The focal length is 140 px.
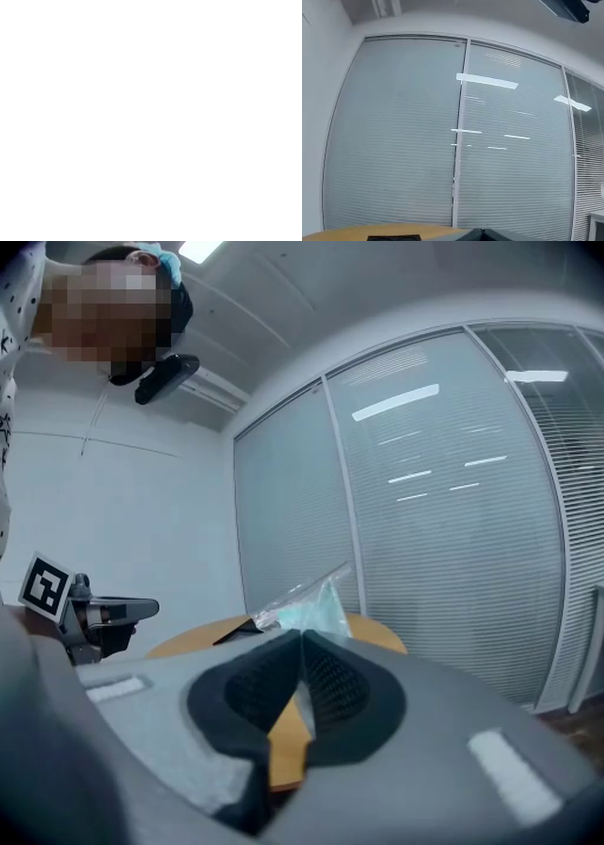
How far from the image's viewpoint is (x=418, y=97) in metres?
1.189

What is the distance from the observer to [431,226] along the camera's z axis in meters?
0.775

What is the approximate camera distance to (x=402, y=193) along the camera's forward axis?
91.0 cm

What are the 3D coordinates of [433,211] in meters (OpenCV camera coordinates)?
(-0.163, 0.619, 0.864)

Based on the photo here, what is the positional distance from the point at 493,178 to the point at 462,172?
240 millimetres

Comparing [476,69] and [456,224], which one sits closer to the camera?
[456,224]

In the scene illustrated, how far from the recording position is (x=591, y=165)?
1.012 metres

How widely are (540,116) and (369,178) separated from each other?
151.5 cm

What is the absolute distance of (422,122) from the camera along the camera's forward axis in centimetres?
110.8

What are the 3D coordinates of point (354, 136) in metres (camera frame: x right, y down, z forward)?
(-0.778, 0.090, 1.063)

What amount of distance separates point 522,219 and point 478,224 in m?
0.370

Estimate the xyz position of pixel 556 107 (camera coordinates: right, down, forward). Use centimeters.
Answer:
(101.4, -18.4, 122.3)

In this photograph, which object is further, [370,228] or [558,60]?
[558,60]

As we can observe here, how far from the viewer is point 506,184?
935 mm

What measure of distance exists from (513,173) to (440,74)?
102.5 cm

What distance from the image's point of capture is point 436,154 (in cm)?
102.1

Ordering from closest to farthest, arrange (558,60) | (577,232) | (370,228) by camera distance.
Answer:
1. (370,228)
2. (577,232)
3. (558,60)

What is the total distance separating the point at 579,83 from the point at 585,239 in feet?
6.128

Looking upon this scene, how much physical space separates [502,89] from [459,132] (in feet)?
1.841

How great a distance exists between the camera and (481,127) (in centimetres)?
110.1

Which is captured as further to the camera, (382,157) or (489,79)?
(489,79)

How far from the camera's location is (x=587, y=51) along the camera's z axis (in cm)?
168.8

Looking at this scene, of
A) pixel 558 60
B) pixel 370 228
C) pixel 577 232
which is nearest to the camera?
pixel 370 228
